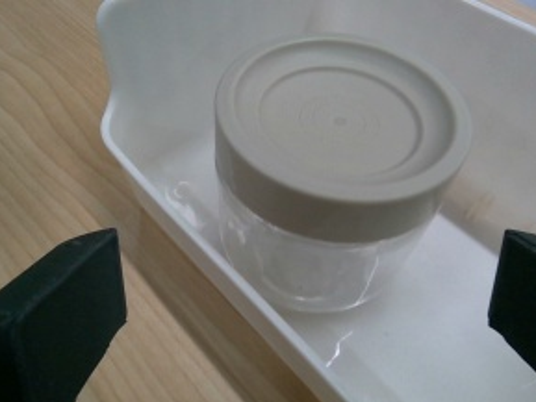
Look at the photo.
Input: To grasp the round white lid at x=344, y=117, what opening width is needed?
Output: I'd estimate 7.3 cm.
